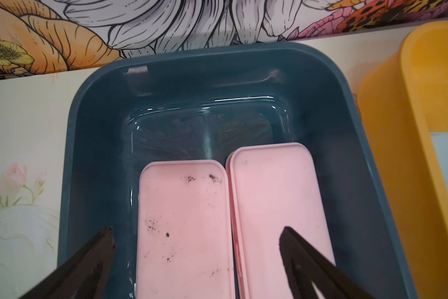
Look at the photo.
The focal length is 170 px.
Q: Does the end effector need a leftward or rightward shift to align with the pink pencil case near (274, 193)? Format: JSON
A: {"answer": "right"}
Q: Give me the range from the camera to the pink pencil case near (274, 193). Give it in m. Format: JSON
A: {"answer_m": 0.177}
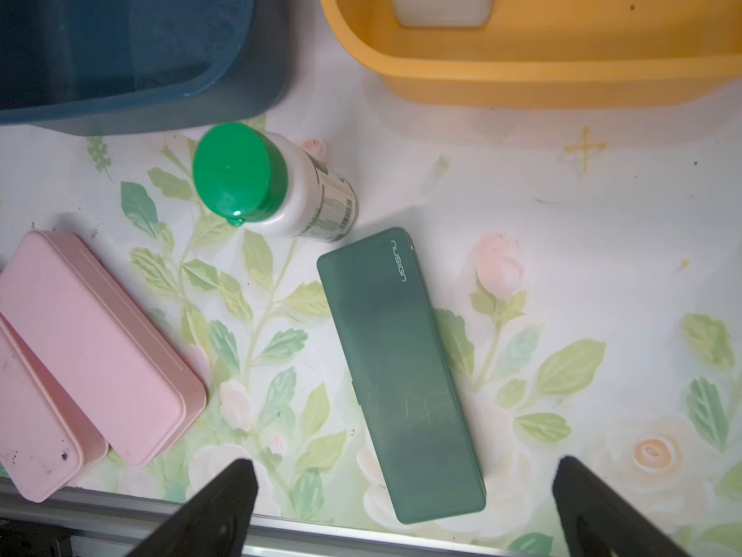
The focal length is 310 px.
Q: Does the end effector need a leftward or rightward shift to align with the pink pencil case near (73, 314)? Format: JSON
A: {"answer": "left"}
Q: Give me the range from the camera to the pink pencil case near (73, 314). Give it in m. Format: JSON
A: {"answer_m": 0.262}
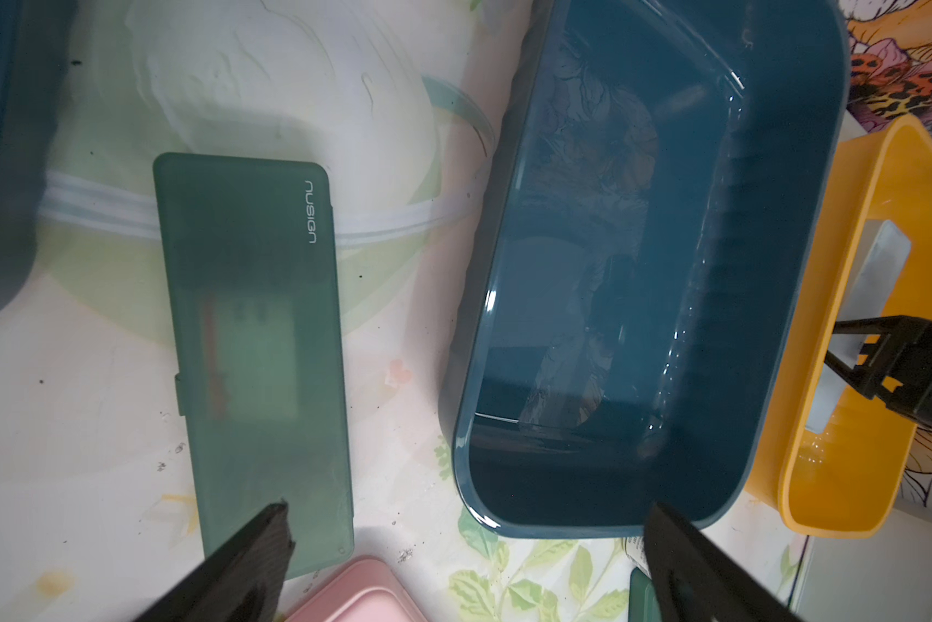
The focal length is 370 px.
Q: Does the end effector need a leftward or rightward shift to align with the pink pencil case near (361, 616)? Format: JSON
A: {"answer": "left"}
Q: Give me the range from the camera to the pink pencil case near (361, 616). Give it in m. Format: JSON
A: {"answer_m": 0.205}
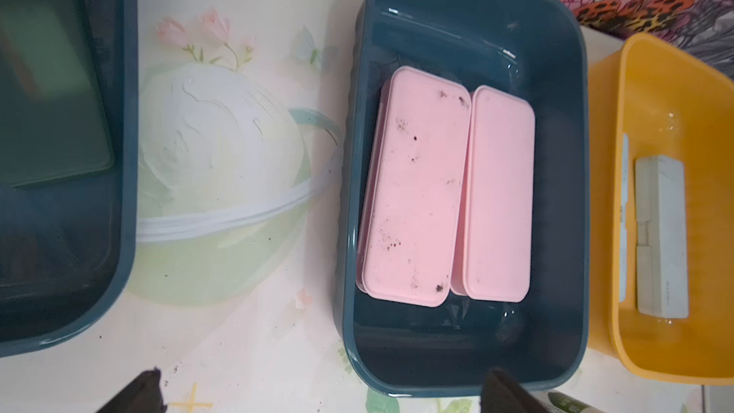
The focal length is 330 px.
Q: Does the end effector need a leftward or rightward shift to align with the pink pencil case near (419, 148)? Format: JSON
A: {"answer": "right"}
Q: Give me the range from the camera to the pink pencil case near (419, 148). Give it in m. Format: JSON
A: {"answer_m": 0.310}
